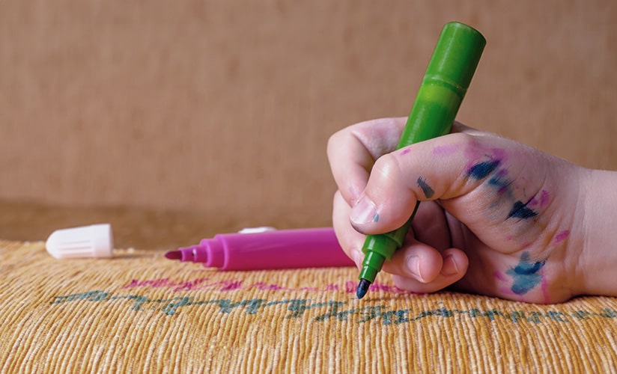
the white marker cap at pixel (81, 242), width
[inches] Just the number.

0.6

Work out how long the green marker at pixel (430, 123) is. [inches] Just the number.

4.5

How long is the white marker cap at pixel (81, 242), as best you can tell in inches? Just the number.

1.3

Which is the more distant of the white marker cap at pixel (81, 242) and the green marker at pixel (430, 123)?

white marker cap

